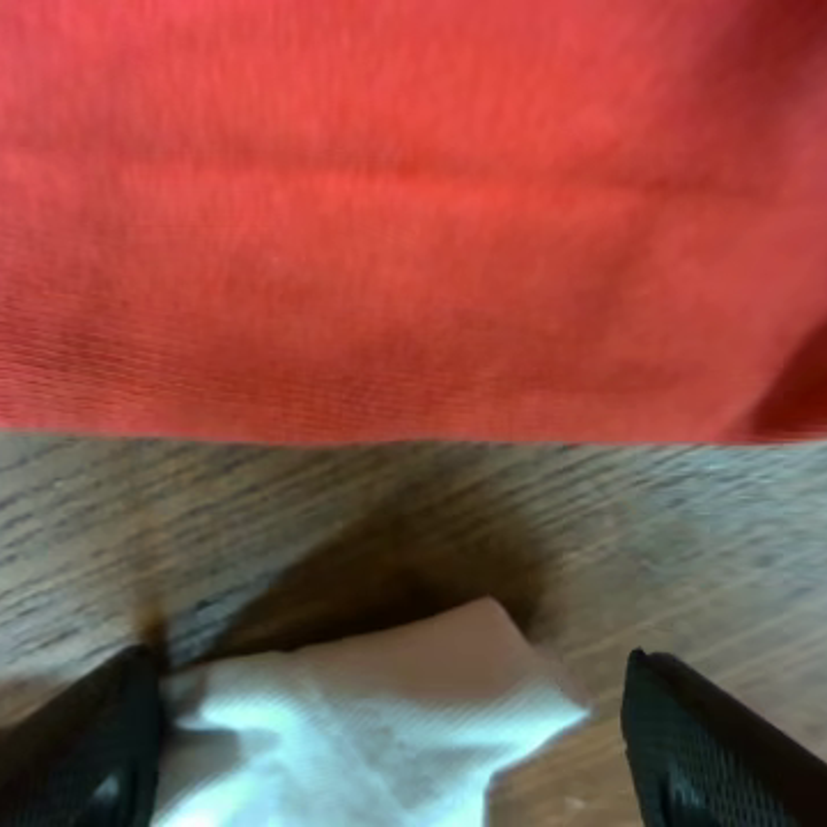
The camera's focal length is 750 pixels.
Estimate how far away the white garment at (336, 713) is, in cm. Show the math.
Actual span ≈ 5.4 cm
Edges: (171, 713), (584, 713)
Apparent span = 584 - 171 = 413 px
Distance = focal length · actual span / apparent span = 750 · 5.4 / 413 = 9.8 cm
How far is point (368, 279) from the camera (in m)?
0.082
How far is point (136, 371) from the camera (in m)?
0.081
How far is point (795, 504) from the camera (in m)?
0.107
